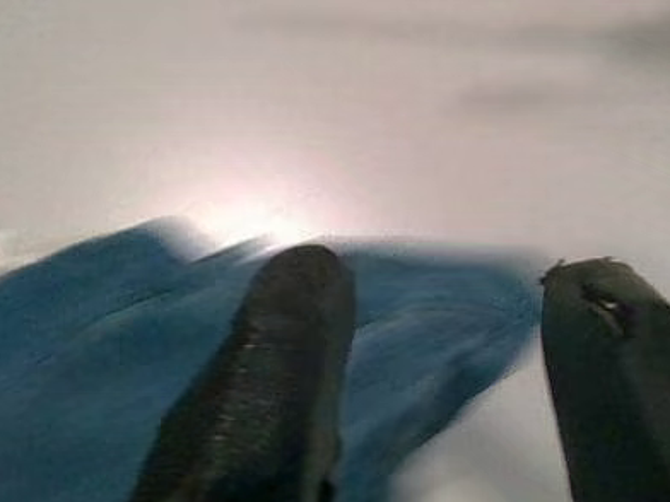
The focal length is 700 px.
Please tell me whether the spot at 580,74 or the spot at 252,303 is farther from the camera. The spot at 580,74
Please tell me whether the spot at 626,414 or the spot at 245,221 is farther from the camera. The spot at 245,221
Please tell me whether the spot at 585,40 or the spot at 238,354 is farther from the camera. The spot at 585,40
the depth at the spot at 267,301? 0.078 m
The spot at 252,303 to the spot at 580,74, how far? 0.274 m
